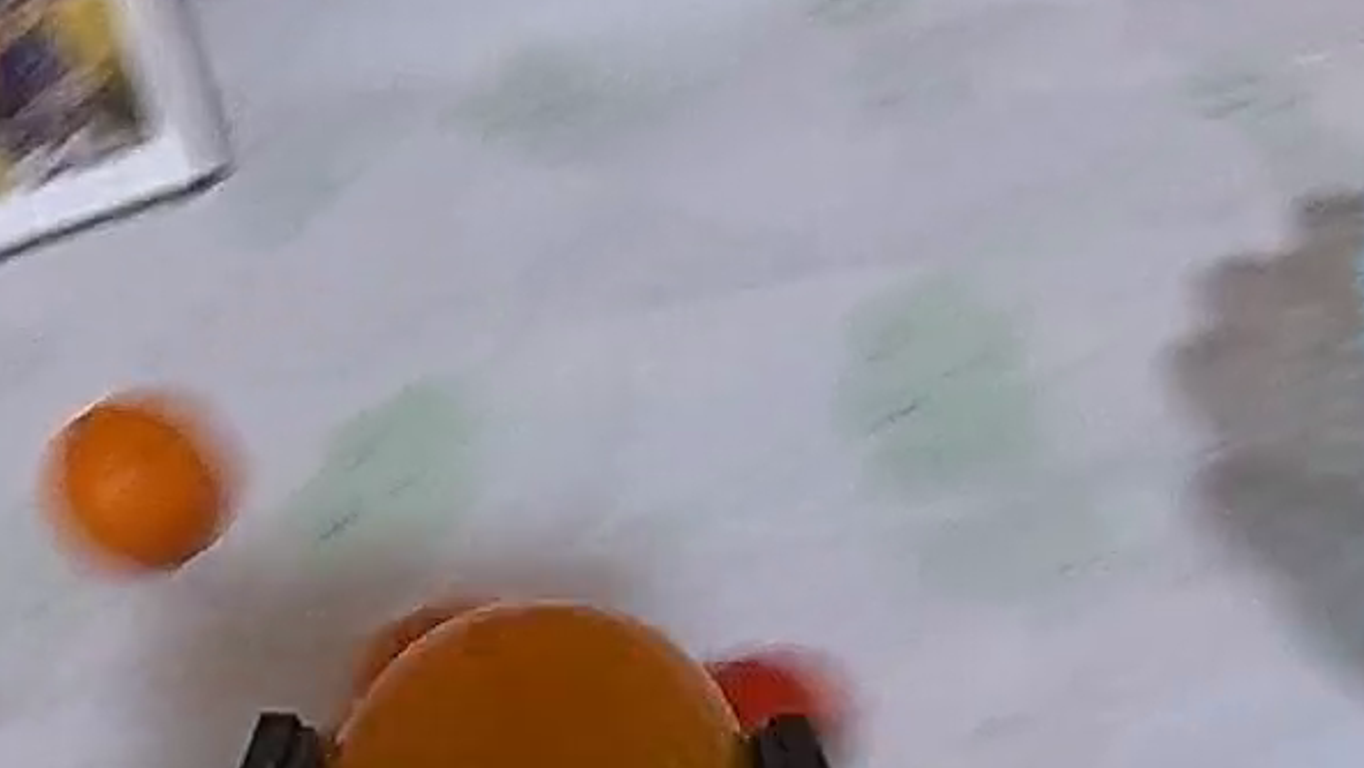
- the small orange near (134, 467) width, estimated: 3.7 cm.
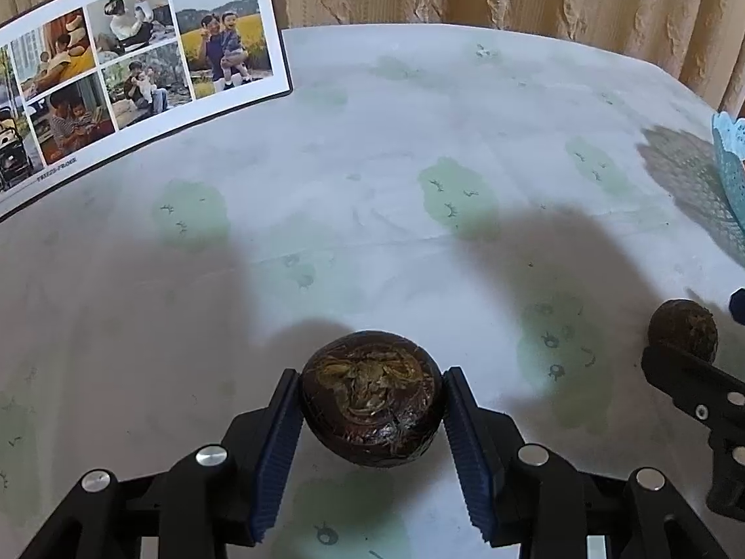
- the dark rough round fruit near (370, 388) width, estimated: 3.8 cm.
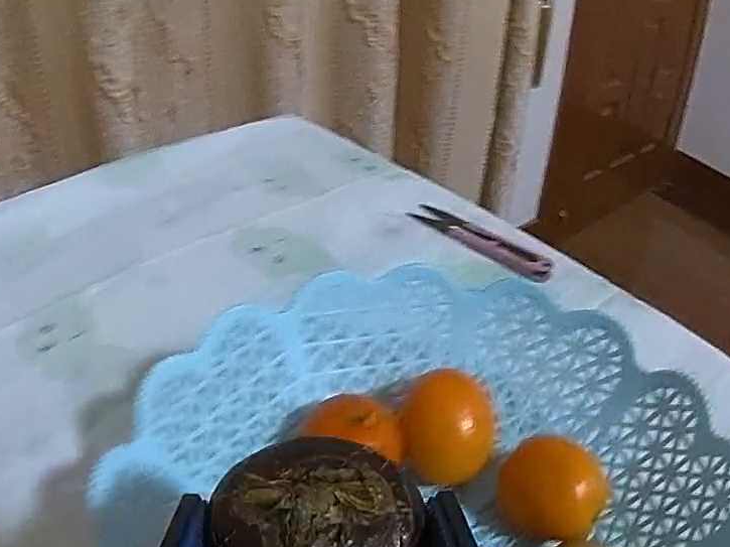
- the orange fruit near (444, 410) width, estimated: 3.5 cm.
